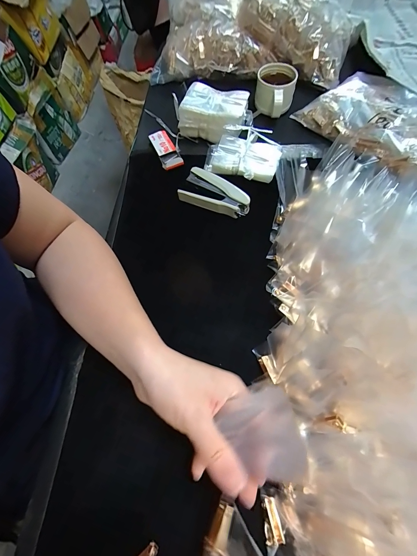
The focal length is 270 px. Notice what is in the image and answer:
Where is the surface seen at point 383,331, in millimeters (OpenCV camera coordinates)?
(158, 48, 243)

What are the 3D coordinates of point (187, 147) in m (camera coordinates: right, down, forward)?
(-0.034, -0.212, 0.437)

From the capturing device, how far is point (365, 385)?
0.246 m

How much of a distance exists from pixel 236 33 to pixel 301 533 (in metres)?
0.670

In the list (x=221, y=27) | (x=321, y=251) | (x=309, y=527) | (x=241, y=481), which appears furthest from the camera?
(x=221, y=27)

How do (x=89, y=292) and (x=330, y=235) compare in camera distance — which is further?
(x=330, y=235)

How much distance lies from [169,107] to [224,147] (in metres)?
0.153

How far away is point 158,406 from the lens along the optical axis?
21.4 centimetres

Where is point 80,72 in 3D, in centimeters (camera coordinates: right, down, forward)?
(-75.6, -121.5, 159.7)

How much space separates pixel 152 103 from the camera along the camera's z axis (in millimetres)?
485

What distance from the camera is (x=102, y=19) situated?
5.868 feet

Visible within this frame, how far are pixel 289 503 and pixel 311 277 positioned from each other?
21.6 cm

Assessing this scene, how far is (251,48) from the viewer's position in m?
0.464

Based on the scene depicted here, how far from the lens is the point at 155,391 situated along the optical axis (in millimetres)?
216

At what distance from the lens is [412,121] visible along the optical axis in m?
0.370

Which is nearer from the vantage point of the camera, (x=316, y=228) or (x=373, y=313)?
(x=373, y=313)

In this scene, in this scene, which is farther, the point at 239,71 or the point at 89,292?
the point at 239,71

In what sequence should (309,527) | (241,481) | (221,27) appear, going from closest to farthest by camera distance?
(241,481) < (309,527) < (221,27)

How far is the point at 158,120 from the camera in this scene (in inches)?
18.19

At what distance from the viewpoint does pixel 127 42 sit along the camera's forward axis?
1959 millimetres

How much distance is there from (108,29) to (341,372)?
2.497m

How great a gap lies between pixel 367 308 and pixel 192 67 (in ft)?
1.670

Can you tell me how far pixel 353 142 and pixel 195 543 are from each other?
0.508m
